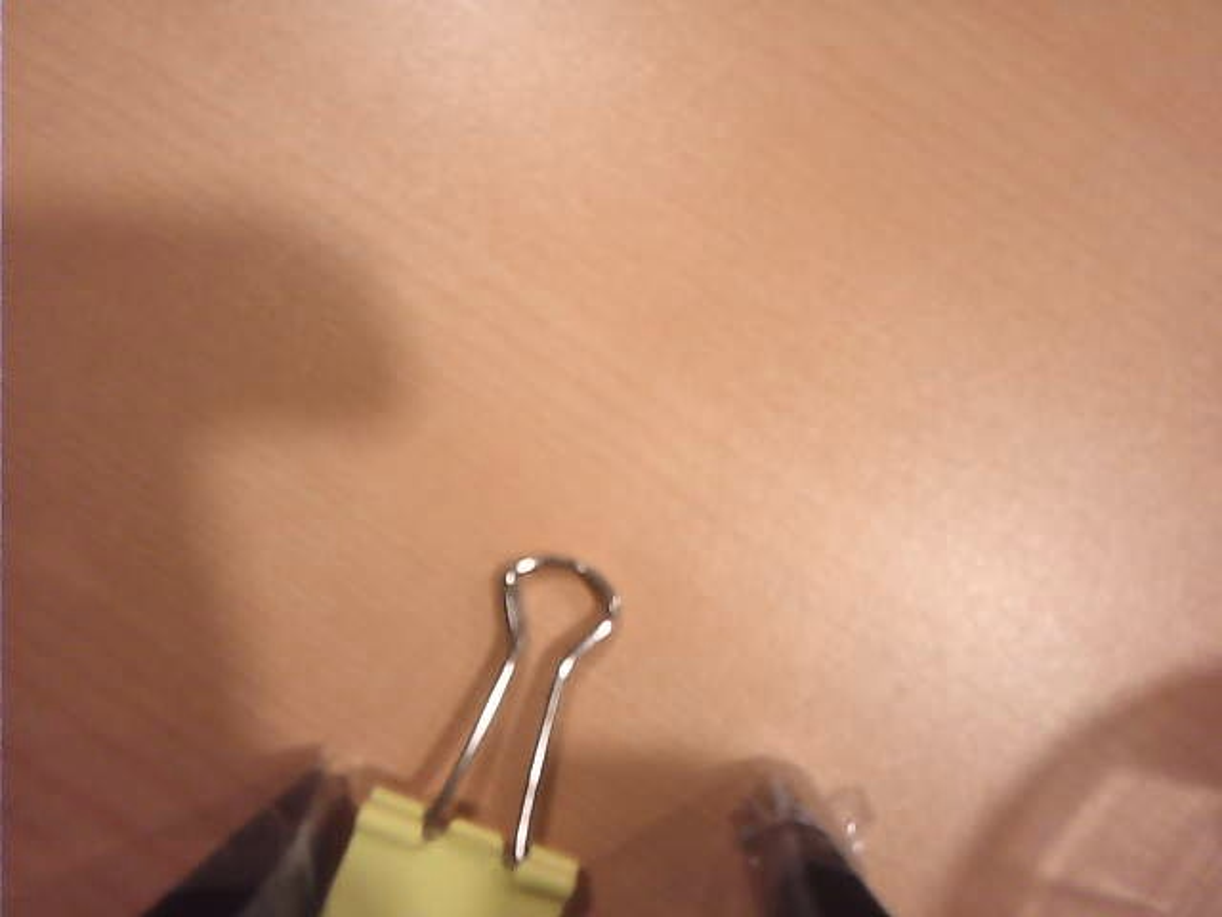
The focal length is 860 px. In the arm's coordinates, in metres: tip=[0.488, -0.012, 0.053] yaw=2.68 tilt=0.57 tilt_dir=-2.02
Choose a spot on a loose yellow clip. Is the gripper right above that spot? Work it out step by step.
Loose yellow clip: at (468, 870)
Spot straight below the gripper: (544, 801)
Offset right in the image ≈ -0.007 m
Offset up in the image ≈ -0.007 m
Image right, in the arm's axes = (cos(yaw), sin(yaw)) = (cos(2.68), sin(2.68)) = (-0.895, 0.445)
Image up, in the arm's axes = (-sin(yaw), cos(yaw)) = (-0.445, -0.895)
Move = offset right × image right + offset up × image up = -0.007 × (-0.895, 0.445) + (-0.007) × (-0.445, -0.895) = (0.009, 0.003) m
Target = tip + move = (0.488, -0.012) + (0.009, 0.003) = (0.497, -0.009) m
Distance to move = √(0.009² + 0.003²) = 0.009 m
Lined up (within 0.02 m)? 0.009 < 0.02, so yes
